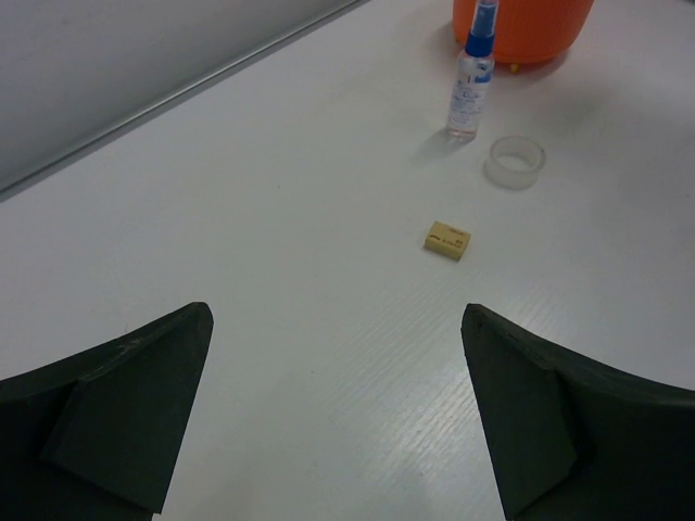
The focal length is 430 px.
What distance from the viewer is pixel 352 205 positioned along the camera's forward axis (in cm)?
38.4

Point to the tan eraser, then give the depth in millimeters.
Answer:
(447, 240), 345 millimeters

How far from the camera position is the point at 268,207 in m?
0.388

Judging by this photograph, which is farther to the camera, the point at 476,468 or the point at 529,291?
the point at 529,291

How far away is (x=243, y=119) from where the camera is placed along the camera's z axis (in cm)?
45.6

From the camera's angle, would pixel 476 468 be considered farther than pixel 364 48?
No

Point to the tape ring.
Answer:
[516, 162]

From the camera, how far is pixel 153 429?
4.27 inches

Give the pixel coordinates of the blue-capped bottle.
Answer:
[472, 81]

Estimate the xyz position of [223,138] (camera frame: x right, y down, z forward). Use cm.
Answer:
(-13.3, -13.4, 44.2)

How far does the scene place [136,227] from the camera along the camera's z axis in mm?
383

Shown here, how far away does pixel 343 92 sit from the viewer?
0.472 meters

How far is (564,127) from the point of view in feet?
1.394

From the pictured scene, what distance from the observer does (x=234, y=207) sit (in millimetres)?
390

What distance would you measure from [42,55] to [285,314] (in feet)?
1.215

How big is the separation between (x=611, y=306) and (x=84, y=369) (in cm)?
34.3

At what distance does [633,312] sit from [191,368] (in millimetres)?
319

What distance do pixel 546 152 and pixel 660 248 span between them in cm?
13.2

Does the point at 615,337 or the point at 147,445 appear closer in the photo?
the point at 147,445

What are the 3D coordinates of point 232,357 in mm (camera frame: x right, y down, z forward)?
(-86, 67, 312)
